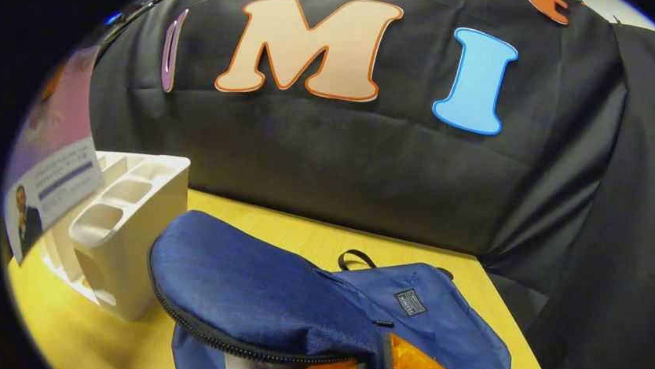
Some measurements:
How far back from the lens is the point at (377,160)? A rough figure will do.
~22 in

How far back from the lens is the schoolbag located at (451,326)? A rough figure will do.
~10 in

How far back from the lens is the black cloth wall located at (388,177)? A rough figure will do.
~22 in

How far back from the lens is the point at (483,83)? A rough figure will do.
~18 in

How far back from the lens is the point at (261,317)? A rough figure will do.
~4 in

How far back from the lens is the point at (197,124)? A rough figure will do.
~24 in

